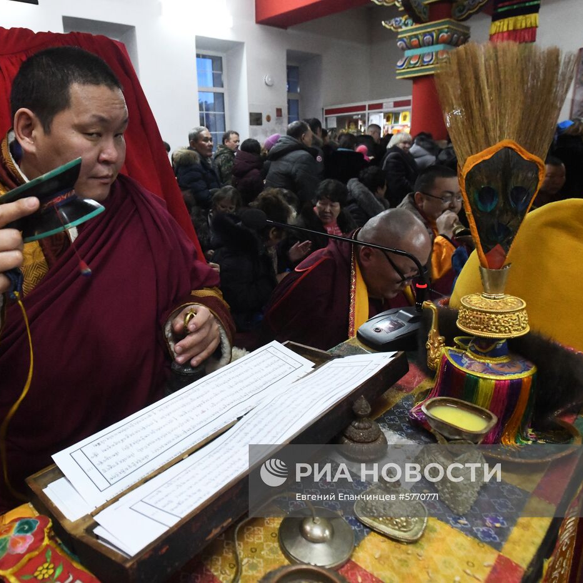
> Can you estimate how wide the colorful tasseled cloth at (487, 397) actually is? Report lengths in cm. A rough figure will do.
12 centimeters
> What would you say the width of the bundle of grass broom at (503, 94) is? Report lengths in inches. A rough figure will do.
6 inches
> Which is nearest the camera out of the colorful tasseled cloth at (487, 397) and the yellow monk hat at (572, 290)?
The colorful tasseled cloth
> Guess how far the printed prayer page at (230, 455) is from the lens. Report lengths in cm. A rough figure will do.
57 centimeters
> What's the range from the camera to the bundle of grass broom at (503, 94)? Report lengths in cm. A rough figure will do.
64 centimeters
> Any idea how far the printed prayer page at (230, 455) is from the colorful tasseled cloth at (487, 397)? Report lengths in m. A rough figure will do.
0.31 meters
